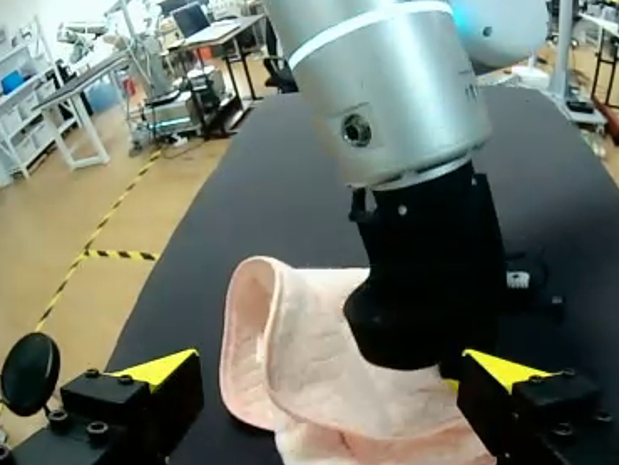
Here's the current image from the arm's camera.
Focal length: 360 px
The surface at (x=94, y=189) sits 2.2 meters from the camera.
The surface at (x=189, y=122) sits 2.4 meters from the camera.
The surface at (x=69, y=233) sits 1.9 meters from the camera.
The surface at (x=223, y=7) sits 3.6 meters from the camera.
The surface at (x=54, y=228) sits 2.0 meters from the camera.
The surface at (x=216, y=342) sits 0.3 meters from the camera.
